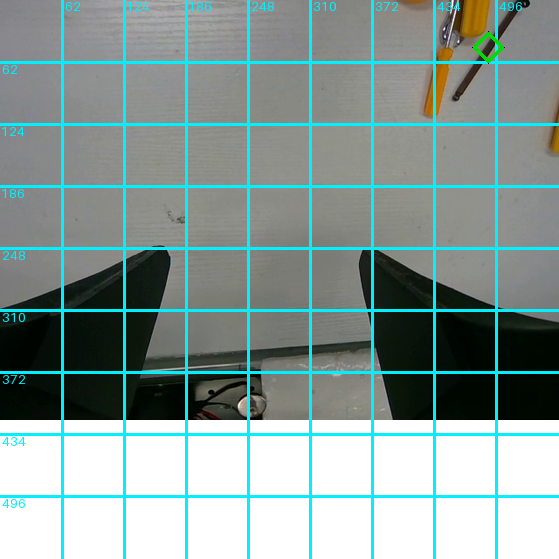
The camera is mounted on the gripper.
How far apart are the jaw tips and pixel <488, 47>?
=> 257 millimetres.
